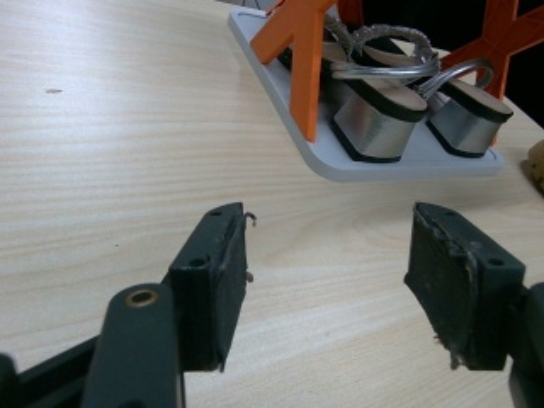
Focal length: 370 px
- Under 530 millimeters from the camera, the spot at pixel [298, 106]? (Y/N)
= Y.
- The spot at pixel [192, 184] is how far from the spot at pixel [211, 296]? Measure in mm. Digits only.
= 162
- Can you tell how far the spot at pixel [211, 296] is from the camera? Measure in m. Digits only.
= 0.073
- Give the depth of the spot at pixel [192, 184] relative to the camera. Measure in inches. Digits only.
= 9.0
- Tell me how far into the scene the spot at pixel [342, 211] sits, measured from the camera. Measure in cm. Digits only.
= 25.7
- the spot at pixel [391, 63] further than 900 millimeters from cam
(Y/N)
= N.
